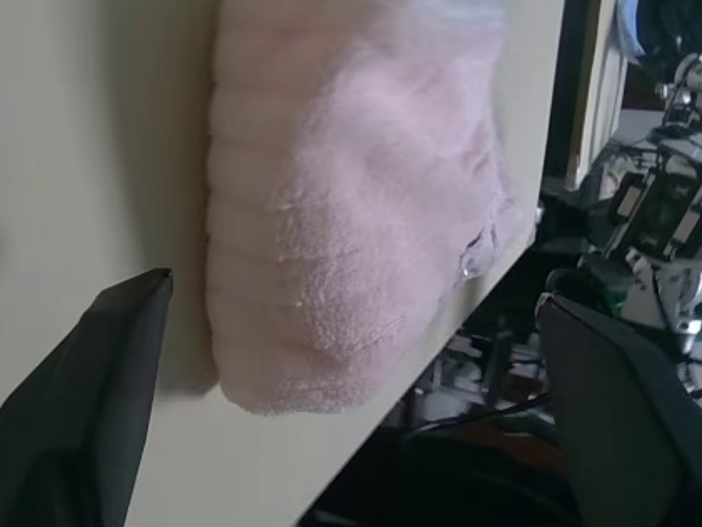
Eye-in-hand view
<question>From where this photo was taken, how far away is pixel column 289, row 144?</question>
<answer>164 mm</answer>
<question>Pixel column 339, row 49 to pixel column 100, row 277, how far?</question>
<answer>82 mm</answer>
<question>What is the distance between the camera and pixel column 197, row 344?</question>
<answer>206 mm</answer>
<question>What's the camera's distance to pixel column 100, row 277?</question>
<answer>162 mm</answer>
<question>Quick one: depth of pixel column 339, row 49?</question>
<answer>161 mm</answer>
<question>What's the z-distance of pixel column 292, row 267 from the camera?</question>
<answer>175 mm</answer>
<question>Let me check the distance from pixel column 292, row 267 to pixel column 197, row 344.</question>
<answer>51 mm</answer>
